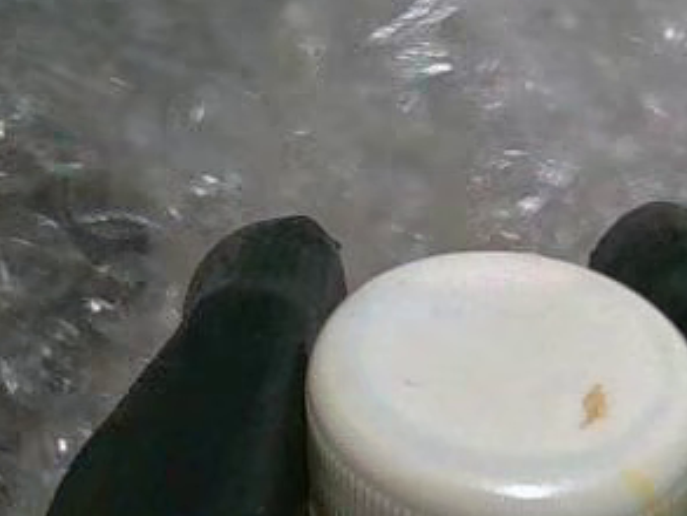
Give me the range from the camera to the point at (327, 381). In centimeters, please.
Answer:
around 6.6cm
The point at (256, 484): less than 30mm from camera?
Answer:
no
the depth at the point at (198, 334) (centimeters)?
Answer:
around 7.1cm
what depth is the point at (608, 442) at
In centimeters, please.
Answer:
around 6.1cm
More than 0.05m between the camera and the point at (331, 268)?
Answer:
yes
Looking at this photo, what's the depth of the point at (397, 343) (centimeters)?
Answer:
around 6.9cm
